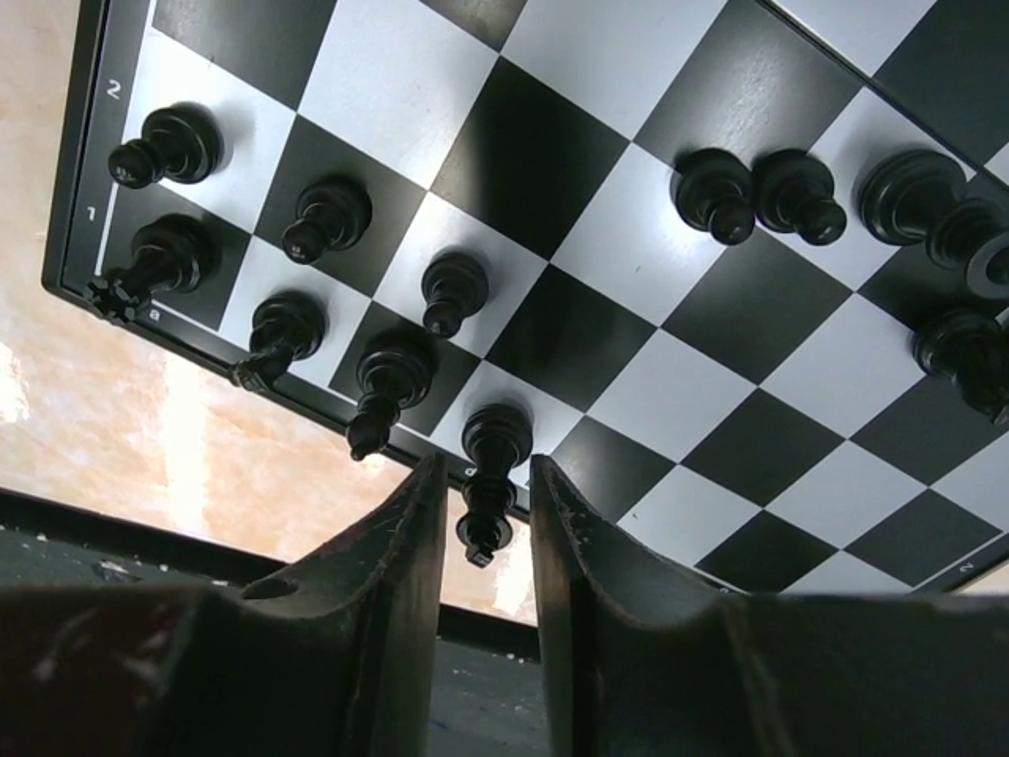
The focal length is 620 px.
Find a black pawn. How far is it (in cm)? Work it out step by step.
Pixel: (180, 145)
Edge pixels: (114, 150), (220, 140)
Size in the image = √((220 − 114)² + (150 − 140)²) = 106 px
Physical size ≈ 2.2 cm
Distance from the camera = focal length × physical size / size in the image = 620 × 2.2 / 106 = 12.9 cm
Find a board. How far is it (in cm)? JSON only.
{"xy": [733, 398], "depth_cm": 16.0}
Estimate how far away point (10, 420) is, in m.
0.21
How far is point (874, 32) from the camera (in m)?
0.11
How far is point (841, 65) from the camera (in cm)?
11.6
